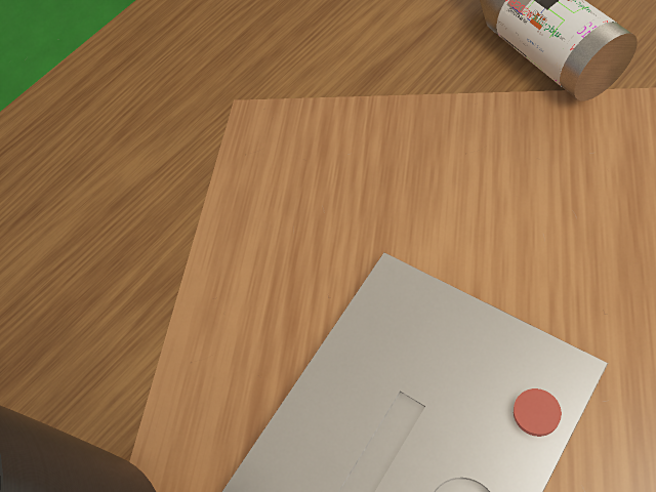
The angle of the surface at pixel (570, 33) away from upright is 62°.
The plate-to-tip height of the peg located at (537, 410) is 0.6 cm.
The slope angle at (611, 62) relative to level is 90°.
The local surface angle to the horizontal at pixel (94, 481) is 88°.
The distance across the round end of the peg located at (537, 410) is 2.5 cm.
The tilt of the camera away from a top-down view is 31°.
